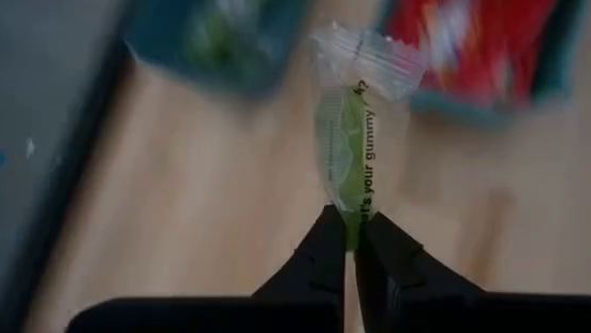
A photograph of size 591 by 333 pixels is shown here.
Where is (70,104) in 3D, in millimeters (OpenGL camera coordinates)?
(-189, 52, -297)

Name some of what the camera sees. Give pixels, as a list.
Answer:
- pale green candy (350, 148)

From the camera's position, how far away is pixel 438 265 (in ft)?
0.22

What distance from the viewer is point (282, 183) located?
0.780 feet

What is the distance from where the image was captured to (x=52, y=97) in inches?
12.07

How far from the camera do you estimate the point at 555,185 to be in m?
0.19

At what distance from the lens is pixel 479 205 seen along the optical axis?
19.9 cm

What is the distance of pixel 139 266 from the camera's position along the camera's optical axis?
25.9 centimetres

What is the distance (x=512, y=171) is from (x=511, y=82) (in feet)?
0.18

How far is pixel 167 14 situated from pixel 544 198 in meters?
0.27

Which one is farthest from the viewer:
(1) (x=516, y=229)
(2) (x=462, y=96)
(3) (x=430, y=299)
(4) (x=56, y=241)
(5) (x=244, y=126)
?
(4) (x=56, y=241)

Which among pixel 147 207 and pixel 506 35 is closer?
pixel 506 35

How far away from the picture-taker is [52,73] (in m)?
0.31

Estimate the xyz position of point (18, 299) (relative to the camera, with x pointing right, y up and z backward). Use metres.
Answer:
(-0.216, -0.103, -0.279)

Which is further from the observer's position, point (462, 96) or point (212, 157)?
point (212, 157)

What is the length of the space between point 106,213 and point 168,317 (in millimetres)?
276

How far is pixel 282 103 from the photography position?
0.25 metres

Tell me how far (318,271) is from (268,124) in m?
0.19
